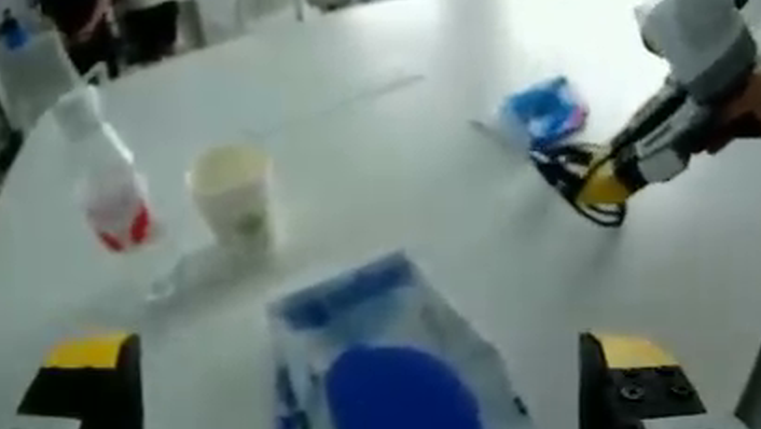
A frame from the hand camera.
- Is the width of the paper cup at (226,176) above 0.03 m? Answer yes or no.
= yes
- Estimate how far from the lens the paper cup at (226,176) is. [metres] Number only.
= 0.306
